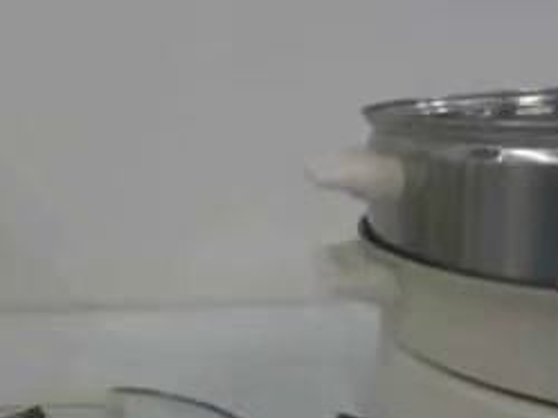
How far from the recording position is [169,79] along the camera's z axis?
743 mm

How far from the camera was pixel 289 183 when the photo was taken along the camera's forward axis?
0.77 metres

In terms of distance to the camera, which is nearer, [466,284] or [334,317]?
[466,284]

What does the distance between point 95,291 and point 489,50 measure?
0.46m

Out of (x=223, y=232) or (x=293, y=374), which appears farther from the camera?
(x=223, y=232)

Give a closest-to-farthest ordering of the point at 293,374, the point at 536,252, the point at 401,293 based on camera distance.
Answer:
1. the point at 536,252
2. the point at 401,293
3. the point at 293,374

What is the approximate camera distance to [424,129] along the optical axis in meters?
0.39

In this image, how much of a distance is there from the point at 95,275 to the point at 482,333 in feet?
1.60

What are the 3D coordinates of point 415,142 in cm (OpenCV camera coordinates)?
(6.8, -3.4, 39.8)

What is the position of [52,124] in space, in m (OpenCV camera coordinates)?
(-0.233, -0.087, 0.743)

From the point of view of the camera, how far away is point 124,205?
761 millimetres

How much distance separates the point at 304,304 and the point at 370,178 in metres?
0.37

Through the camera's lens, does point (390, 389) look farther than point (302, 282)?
No

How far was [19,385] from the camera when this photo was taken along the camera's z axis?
0.59m

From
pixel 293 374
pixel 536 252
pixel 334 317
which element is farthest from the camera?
pixel 334 317

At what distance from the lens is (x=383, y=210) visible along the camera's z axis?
1.419 ft

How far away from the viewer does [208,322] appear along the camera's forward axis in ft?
2.35

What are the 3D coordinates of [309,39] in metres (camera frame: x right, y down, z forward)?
(0.027, -0.165, 0.744)

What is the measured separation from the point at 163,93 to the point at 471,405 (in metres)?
0.46

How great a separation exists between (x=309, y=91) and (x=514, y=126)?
0.42 meters

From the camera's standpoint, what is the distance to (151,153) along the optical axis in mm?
754

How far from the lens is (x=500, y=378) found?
15.04 inches

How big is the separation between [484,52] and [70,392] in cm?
50.2
